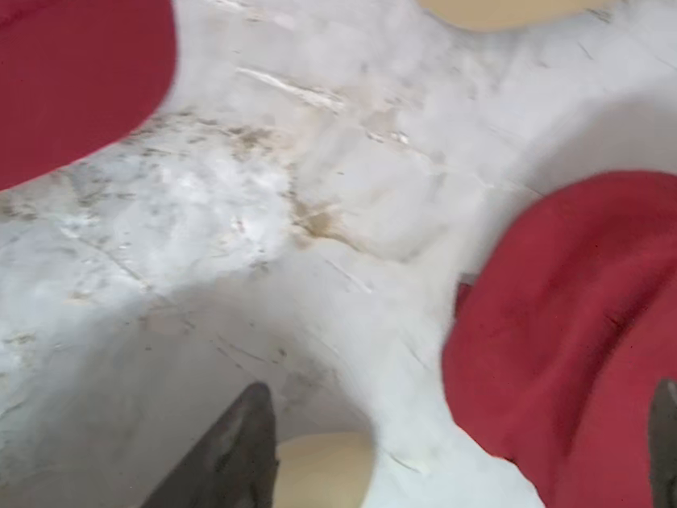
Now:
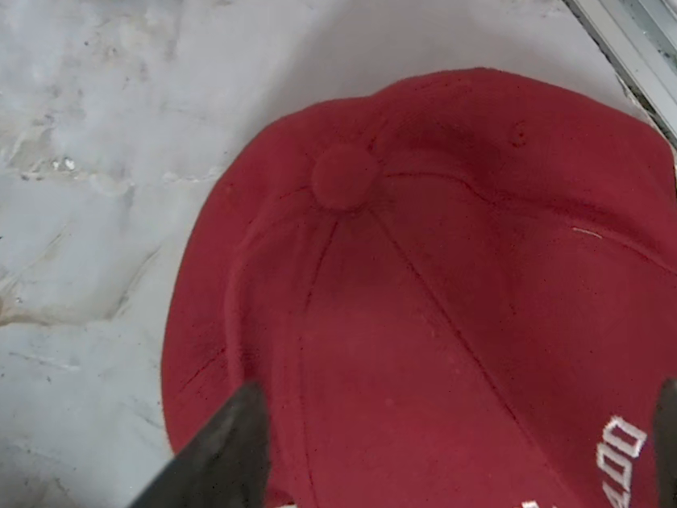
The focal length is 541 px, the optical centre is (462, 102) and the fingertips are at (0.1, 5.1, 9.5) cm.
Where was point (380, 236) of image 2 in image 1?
out of view
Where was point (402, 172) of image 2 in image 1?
out of view
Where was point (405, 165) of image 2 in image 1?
out of view
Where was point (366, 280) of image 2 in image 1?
out of view
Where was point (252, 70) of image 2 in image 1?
[552, 121]
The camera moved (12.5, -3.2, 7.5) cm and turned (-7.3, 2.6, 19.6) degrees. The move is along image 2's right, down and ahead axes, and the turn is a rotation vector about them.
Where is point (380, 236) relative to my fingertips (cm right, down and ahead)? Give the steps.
Match in image 1: out of view, so can't triangulate
Estimated depth ≈ 13.8 cm
Right of the camera ≈ -2.1 cm
Down from the camera ≈ 3.2 cm
From the fingertips = (right, down, depth) − fingertips = (-2.1, 3.2, 13.8) − (0.1, 5.1, 9.5) = (-2.2, -1.9, 4.3) cm
If I closed now, would that point be between the fingertips? no
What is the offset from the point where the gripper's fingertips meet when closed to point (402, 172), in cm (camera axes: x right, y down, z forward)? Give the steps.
Match in image 1: out of view, so can't triangulate
Estimated depth ≈ 14.7 cm
Right of the camera = (x − centre x) × depth / focal length = (402 − 462) × 14.7 / 541 = -1.6 cm
Down from the camera = (y − centre y) × depth / focal length = (172 − 102) × 14.7 / 541 = 1.9 cm
From the fingertips = (right, down, depth) − fingertips = (-1.6, 1.9, 14.7) − (0.1, 5.1, 9.5) = (-1.7, -3.2, 5.2) cm
If I closed now, would that point be between the fingertips? no
